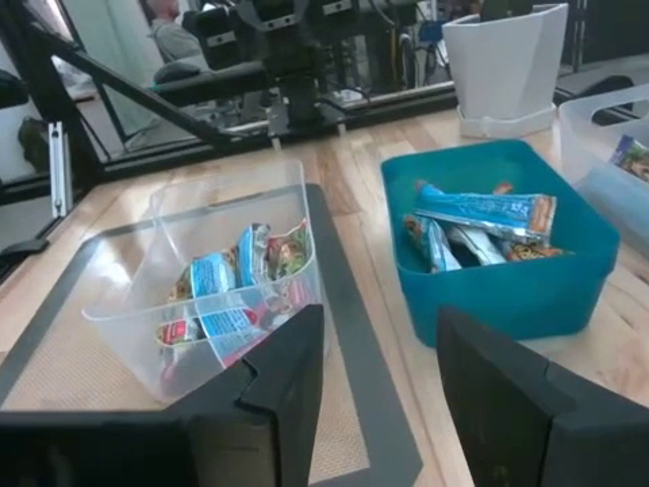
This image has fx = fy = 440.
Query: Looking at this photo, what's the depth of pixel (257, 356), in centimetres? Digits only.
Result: 7.8
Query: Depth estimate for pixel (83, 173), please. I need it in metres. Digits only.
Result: 0.733
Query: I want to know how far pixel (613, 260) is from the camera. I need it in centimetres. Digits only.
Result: 23.4
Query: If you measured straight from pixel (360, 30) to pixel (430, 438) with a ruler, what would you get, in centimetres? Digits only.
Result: 45.2
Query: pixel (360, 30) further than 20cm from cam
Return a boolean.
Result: True
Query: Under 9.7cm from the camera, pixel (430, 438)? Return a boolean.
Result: False
